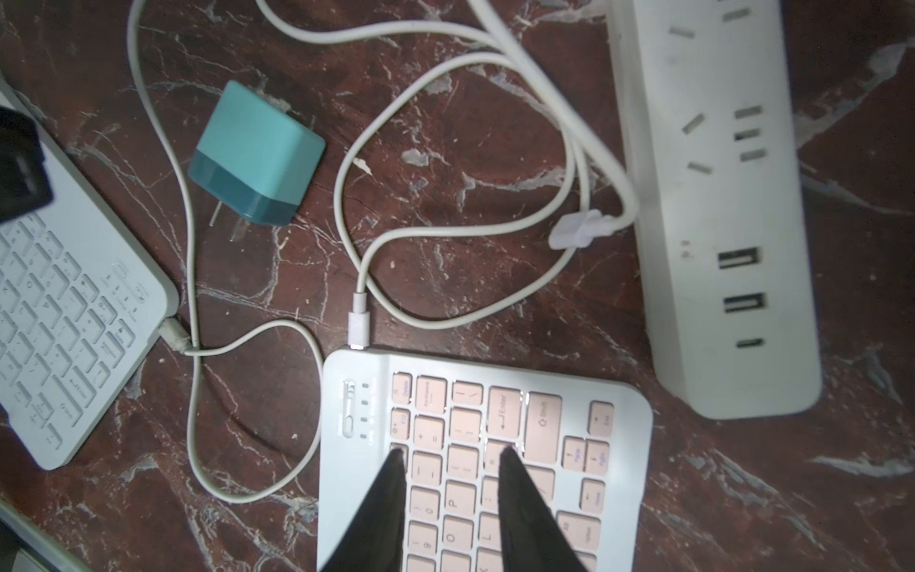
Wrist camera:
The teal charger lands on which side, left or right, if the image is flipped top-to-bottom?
left
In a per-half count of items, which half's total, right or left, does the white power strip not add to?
left
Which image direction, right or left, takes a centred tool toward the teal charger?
left
